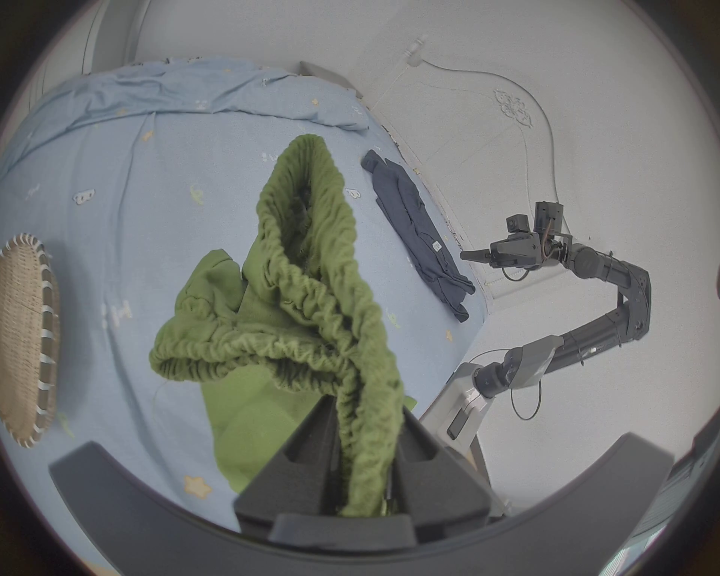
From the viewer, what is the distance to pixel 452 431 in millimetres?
348

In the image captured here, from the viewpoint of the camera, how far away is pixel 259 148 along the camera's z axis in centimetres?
36.8

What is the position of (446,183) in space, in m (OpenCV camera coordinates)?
(0.410, -0.495, 0.802)

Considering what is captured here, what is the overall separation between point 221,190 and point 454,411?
68.1 centimetres

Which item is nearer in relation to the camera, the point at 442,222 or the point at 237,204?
the point at 237,204

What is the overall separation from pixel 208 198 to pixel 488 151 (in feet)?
3.209

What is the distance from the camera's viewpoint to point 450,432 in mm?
345

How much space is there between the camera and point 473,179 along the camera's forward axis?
0.712m

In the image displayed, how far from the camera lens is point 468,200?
75.7 centimetres

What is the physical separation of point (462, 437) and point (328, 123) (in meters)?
1.023

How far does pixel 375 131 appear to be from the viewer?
79.2cm

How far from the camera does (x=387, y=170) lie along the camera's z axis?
2.007 feet

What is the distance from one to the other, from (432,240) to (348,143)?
471 millimetres

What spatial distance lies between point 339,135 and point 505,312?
98.7 cm

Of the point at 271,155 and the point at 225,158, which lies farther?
the point at 271,155

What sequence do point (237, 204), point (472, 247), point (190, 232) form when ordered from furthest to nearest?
point (472, 247)
point (237, 204)
point (190, 232)

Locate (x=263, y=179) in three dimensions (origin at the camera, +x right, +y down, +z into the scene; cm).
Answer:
(-20.2, -22.8, 34.7)

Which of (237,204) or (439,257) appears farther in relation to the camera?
(439,257)

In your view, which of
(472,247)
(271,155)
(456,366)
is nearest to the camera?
(271,155)

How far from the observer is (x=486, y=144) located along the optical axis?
0.615 meters

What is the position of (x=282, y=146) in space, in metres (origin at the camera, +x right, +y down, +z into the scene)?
(-0.200, -0.364, 0.412)

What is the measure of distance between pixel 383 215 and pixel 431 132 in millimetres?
661

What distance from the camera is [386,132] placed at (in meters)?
0.870
